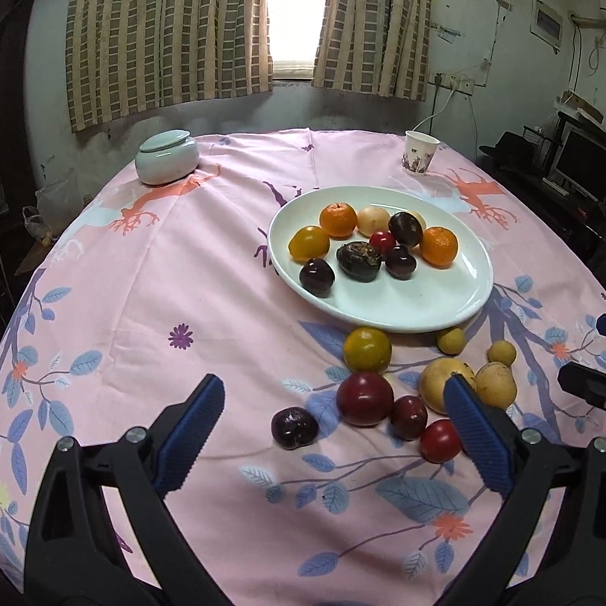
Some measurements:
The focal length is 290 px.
> Suppose the lidded pale ceramic jar seen at column 167, row 156 got nudged directly away from the paper cup seen at column 420, row 151. Would it move to the left or right in the image?
left
> Which side, right or left, should the arm veer to avoid clipping the paper cup seen at column 420, row 151?
left
> In a nearest-first ordering of the passion fruit seen at column 359, row 260 and the paper cup seen at column 420, row 151 by distance from the camera, would placing the paper cup seen at column 420, row 151 second be wrong or correct?
correct
> To shove the white plate seen at column 426, row 307 toward the middle of the image, which side of it do you press on, right or left?
right
> Under the rule 'ignore the paper cup seen at column 420, row 151 unless it is the farther of it and the dark red plum seen at column 365, row 399 from the lens', is the paper cup seen at column 420, row 151 ignored?
no
> Suppose someone at the camera is told the lidded pale ceramic jar seen at column 167, row 156 is rightward of the dark red plum seen at column 365, row 399. Were they told the truth?
no
